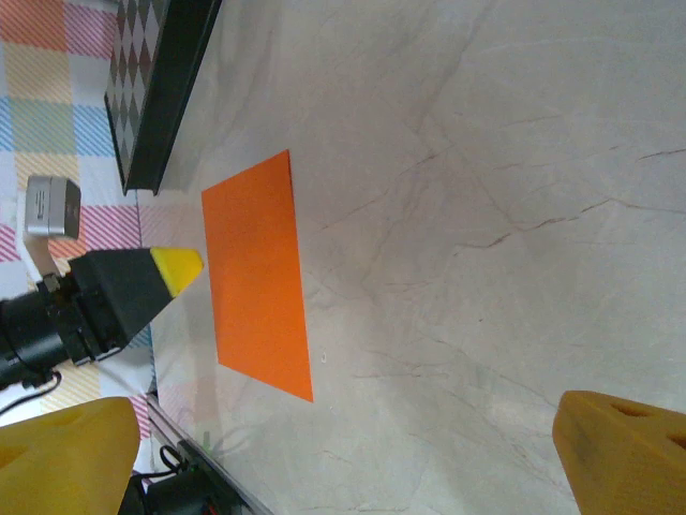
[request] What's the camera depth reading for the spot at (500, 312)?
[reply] 0.185 m
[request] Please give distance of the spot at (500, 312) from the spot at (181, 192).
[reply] 0.435 m
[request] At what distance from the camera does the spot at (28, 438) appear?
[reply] 0.073 m
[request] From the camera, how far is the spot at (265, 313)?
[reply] 0.364 m
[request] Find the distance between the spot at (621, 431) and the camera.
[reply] 0.072 m
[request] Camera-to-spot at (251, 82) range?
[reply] 0.347 m
